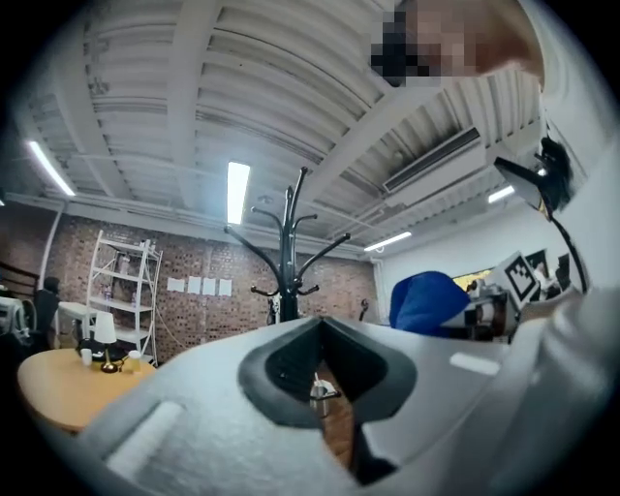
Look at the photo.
Range to the rack at 288,261? [metres] Digits only. 0.42
Range to the point at 375,233? [metres] Digits only. 3.66
Range to the point at 209,188? [metres] Digits only. 1.89
Range to the point at 315,125? [metres] Digits only. 1.23
Range to the point at 411,261? [metres] Digits only. 3.50
Range to the point at 361,198? [metres] Digits only. 2.38
Guess how far the point at 397,237 is from the lens. [metres] Digits only. 2.68
